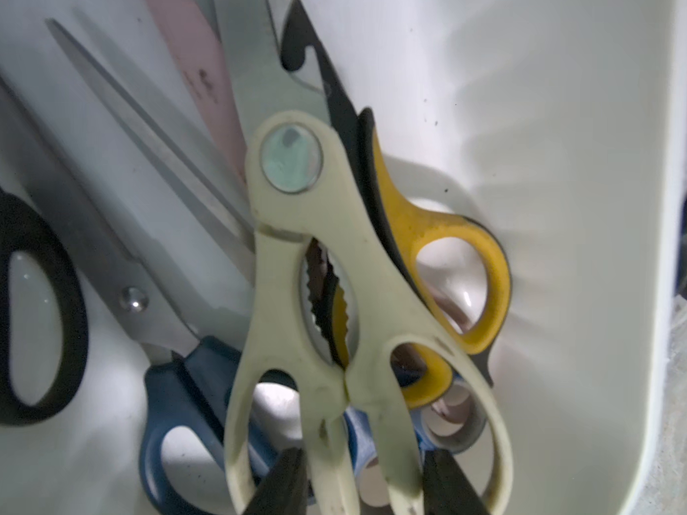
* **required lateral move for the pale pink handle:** Left.
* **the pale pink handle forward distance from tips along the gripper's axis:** 41 mm.
